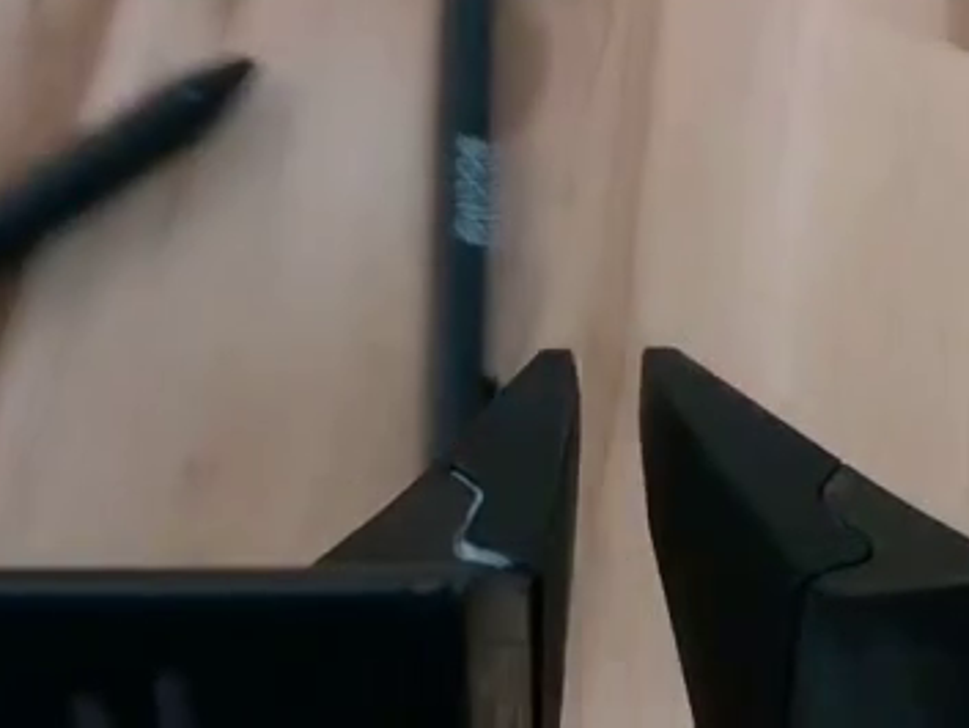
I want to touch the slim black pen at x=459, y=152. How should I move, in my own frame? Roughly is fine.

left 25 millimeters, up 18 millimeters and forward 51 millimeters

